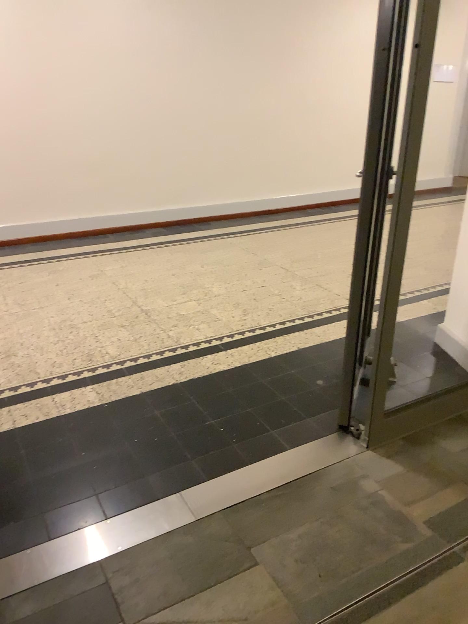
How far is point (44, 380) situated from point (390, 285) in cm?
184

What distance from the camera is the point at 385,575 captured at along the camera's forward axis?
5.43 feet

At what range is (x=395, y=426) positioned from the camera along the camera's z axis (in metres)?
2.37

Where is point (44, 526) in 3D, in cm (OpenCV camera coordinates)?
(-67, 78, 182)

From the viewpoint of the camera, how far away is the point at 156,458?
2172 millimetres

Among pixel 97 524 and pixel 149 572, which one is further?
pixel 97 524

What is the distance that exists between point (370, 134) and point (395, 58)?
307 millimetres

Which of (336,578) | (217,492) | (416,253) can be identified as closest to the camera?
(336,578)

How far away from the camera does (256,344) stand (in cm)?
319

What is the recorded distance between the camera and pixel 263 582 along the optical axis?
162cm

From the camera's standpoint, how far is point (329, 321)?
3.50 m

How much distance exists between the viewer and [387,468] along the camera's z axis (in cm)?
212

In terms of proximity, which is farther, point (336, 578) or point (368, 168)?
point (368, 168)

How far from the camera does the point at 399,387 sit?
8.58 feet

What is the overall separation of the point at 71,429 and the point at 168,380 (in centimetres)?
60

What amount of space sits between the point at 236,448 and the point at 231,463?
0.10 m

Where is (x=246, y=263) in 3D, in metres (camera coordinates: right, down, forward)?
(0.12, -0.37, 4.57)

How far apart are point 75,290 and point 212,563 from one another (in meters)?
2.75

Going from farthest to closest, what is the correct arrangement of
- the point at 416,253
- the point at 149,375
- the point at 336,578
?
the point at 416,253
the point at 149,375
the point at 336,578

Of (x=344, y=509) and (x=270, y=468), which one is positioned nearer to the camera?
(x=344, y=509)

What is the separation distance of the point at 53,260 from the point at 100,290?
0.93 meters

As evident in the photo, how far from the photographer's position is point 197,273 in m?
4.35

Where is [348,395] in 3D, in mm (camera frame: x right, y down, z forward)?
(517, 401, 2314)
